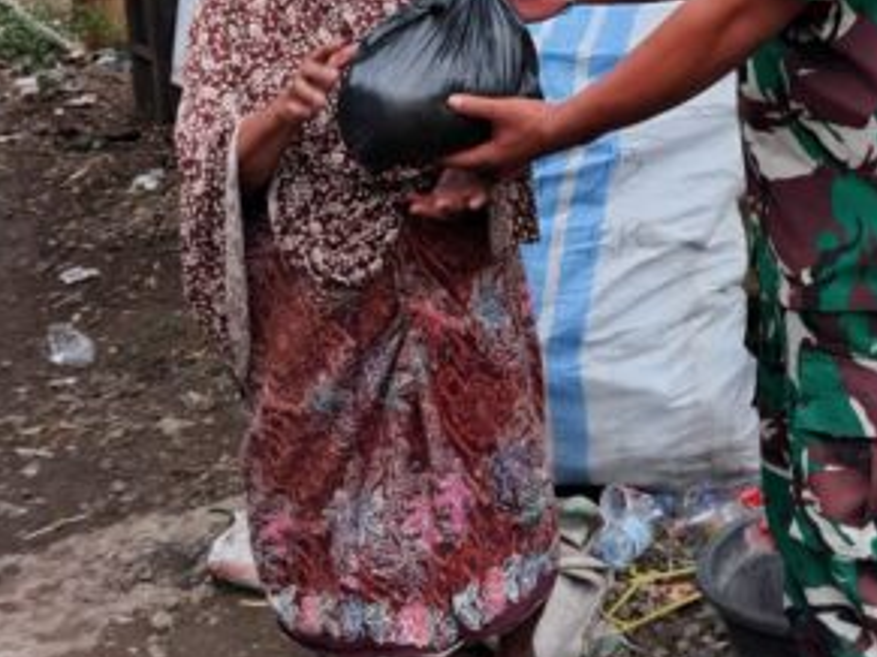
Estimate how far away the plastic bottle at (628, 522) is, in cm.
347.6
